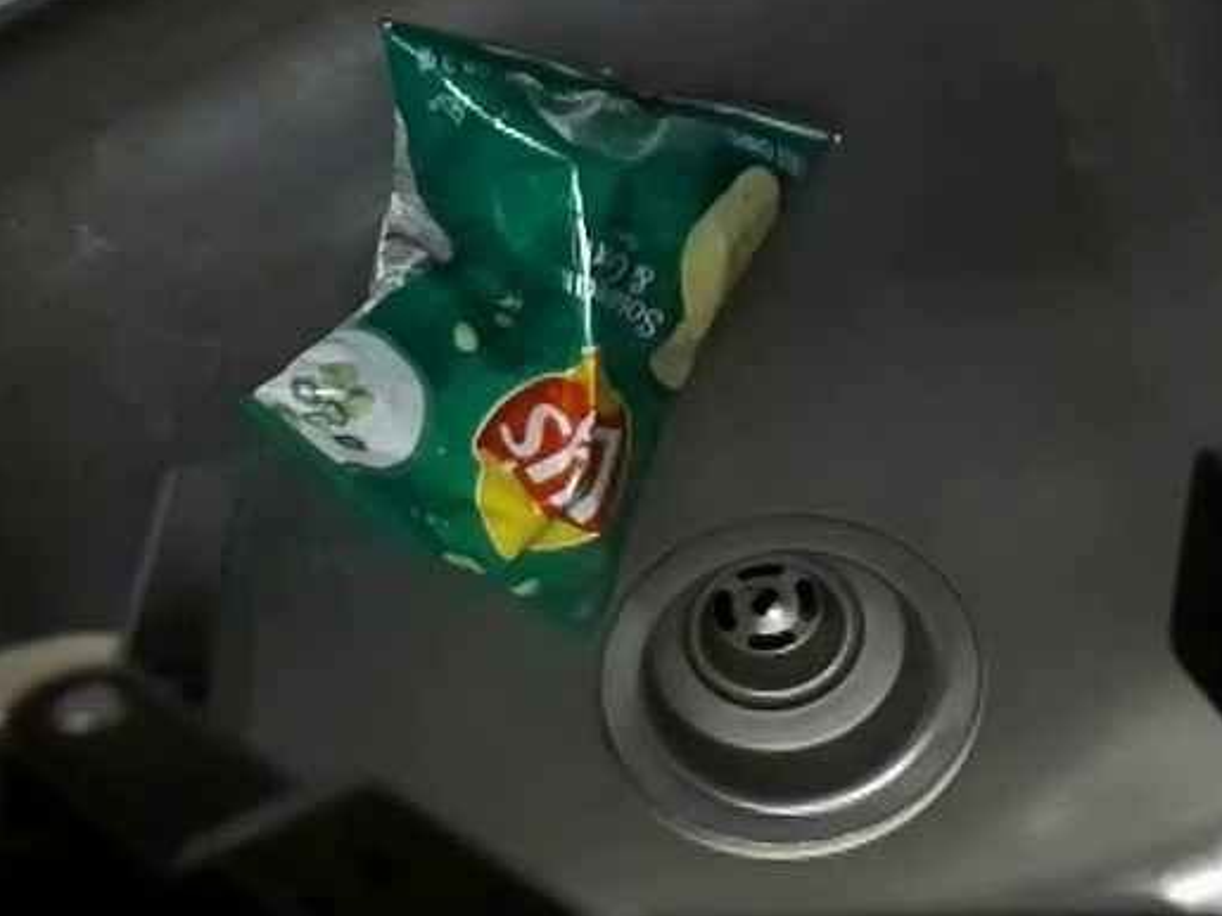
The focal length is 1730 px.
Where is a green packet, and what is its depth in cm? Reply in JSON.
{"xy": [549, 297], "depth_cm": 42.4}
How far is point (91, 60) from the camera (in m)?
0.459
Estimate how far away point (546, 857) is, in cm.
54.8
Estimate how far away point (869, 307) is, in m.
0.477
